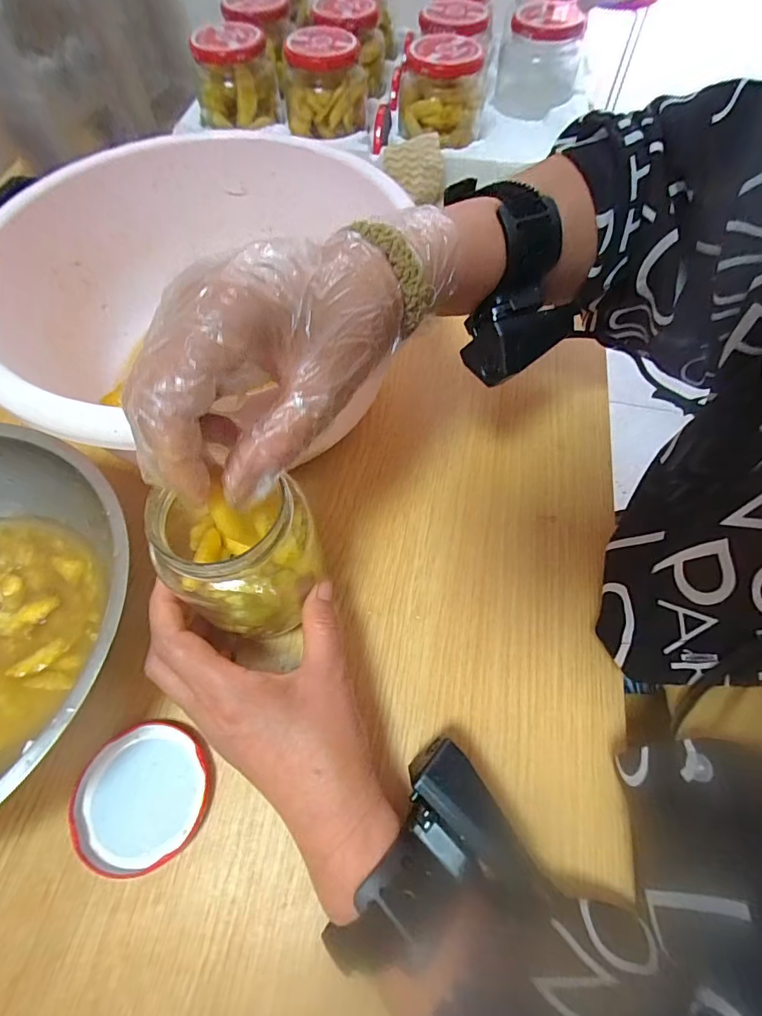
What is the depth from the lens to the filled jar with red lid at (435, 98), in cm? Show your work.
Edges: (443, 33), (443, 148)
Actual size parallel to the image plane ≈ 11.2 cm
Size in the image = 148 - 33 = 115 px
Focal length ≈ 460 px
Distance from the camera = focal length * actual size / size in the image = 460 * 11.2 / 115 = 44.8 cm
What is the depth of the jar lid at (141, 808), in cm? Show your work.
Edges: (141, 723), (141, 875)
Actual size parallel to the image plane ≈ 8.6 cm
Size in the image = 875 - 723 = 152 px
Distance from the camera = focal length * actual size / size in the image = 460 * 8.6 / 152 = 26.0 cm
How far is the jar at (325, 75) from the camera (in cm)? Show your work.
Edges: (325, 26), (325, 139)
Actual size parallel to the image plane ≈ 11.1 cm
Size in the image = 139 - 26 = 113 px
Distance from the camera = focal length * actual size / size in the image = 460 * 11.1 / 113 = 45.2 cm
